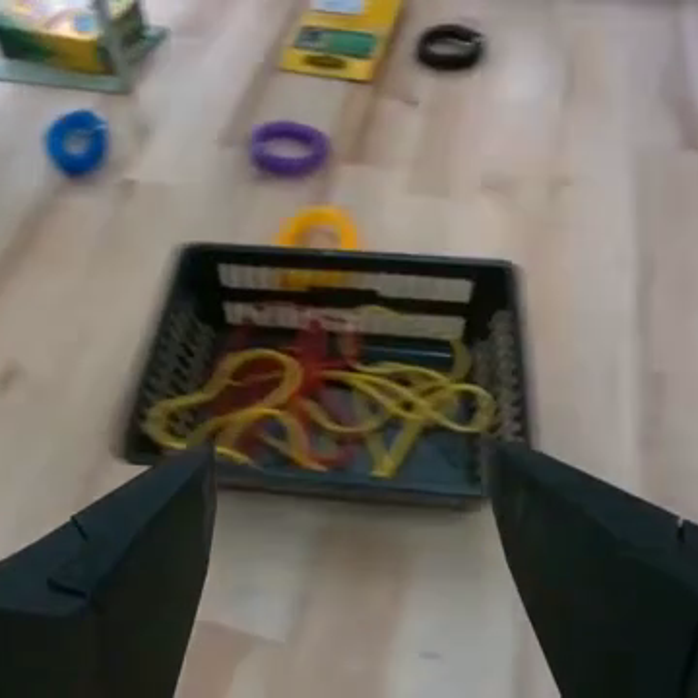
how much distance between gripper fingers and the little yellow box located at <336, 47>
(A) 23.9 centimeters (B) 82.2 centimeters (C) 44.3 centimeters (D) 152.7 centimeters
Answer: C
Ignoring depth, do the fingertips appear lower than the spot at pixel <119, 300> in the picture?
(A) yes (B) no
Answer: A
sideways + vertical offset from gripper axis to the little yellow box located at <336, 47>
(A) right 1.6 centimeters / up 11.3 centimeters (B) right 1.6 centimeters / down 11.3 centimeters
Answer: A
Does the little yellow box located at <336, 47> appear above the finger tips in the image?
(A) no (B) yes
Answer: B
